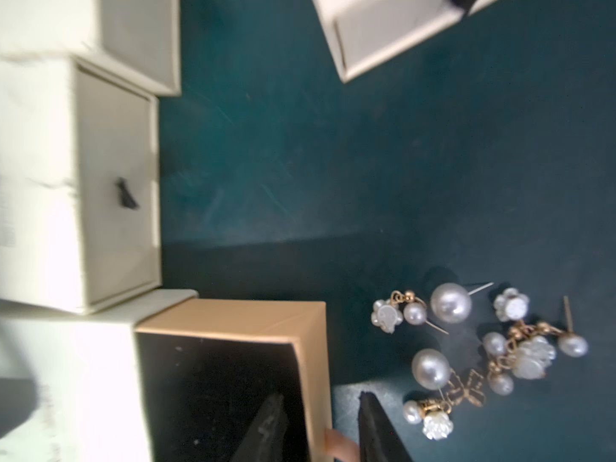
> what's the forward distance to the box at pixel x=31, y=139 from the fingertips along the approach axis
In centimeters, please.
3.9 centimeters.
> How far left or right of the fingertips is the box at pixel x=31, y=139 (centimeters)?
Left: 9.5 centimeters.
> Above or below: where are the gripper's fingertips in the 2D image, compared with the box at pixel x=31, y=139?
Below.
